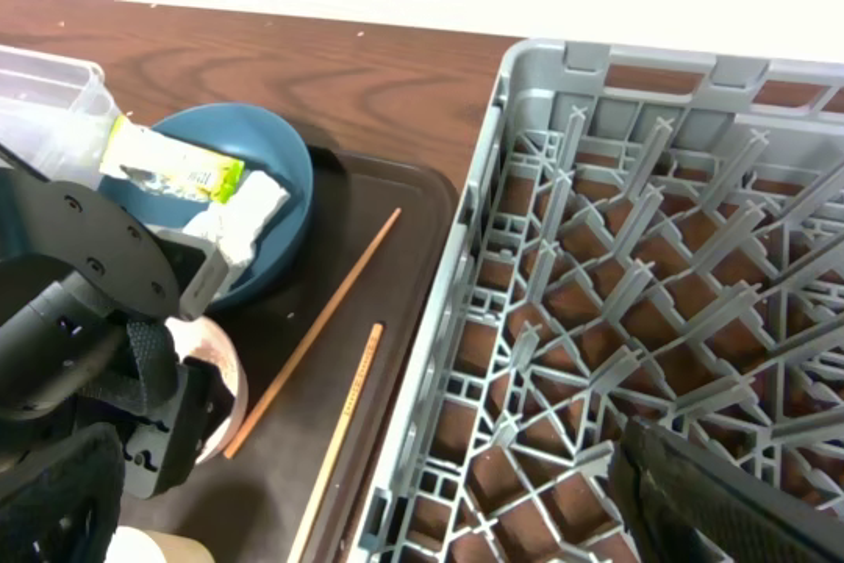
**Question:** left or right for the wooden chopstick at column 282, row 377
**Answer:** From the hand's current position, the wooden chopstick at column 282, row 377 is to the left.

**Question:** How much approach distance remains between the fingertips and the black tray at column 233, row 509 in mm?
**Answer:** The remaining forward travel before the fingers are even with the black tray at column 233, row 509 is 185 mm.

**Question:** What is the fingertip distance to the dark blue plate at column 236, row 130 in mm?
**Answer:** Distance from the claw tips to the dark blue plate at column 236, row 130 is estimated at 422 mm.

**Question:** depth from camera for the wooden chopstick at column 282, row 377
Report lengths in mm.
**Answer:** From where the picture was taken, the wooden chopstick at column 282, row 377 is about 390 mm away.

**Question:** For alignment with the black tray at column 233, row 509, what lateral step should the arm take in mm?
**Answer:** The off-center distance of the black tray at column 233, row 509 from the gripper centerline is 90 mm left.

